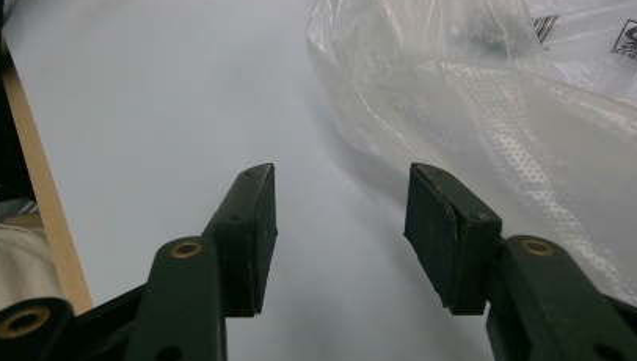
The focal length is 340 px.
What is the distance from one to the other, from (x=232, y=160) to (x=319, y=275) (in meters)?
0.078

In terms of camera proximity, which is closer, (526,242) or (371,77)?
(526,242)

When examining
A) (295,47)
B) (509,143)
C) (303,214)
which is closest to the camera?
(509,143)

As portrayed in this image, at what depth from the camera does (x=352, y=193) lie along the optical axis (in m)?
0.152

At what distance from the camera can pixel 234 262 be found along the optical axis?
7.2cm

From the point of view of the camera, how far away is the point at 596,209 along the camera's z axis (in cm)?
7.9

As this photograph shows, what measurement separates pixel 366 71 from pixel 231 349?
0.126 m

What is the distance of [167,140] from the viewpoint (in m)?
0.205

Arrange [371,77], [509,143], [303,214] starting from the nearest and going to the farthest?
[509,143]
[371,77]
[303,214]

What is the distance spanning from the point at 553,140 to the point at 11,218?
339mm

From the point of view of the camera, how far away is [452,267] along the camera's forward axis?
0.075 metres

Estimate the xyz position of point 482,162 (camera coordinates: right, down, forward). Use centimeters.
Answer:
(4.6, -0.5, 9.4)

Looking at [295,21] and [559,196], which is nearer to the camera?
[559,196]

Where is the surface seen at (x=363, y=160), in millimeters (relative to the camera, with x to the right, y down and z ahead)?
(20, -9, 156)

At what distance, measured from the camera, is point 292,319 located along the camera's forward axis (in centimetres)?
14.0

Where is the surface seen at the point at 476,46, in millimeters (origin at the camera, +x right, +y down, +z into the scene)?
(65, -55, 138)

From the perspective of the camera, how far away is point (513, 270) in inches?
2.52

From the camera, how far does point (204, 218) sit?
17.4 centimetres

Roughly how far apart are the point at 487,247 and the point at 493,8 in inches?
4.23

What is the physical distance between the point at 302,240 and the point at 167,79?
15.3 centimetres

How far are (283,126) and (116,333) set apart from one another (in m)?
0.130

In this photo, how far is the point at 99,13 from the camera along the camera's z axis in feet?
0.968

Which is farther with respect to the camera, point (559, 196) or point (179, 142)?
point (179, 142)
